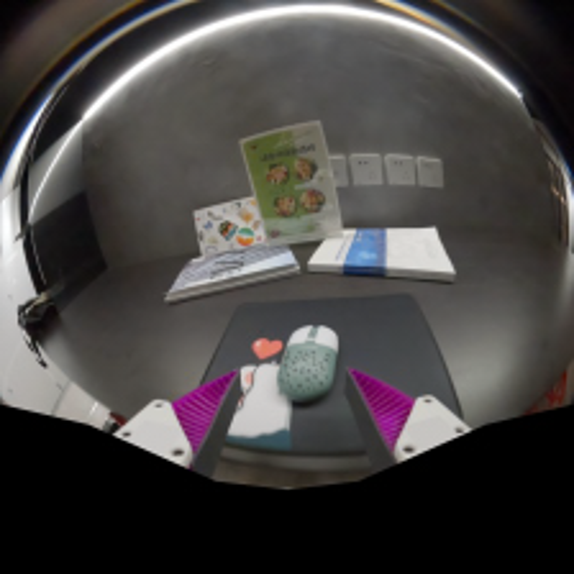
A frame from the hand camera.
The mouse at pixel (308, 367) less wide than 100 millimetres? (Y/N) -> Y
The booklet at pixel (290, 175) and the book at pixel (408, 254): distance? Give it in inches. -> My estimate is 13.4 inches.
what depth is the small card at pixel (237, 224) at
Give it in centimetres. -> About 64.6 centimetres.
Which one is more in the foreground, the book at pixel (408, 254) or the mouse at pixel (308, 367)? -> The mouse is nearer the lens.
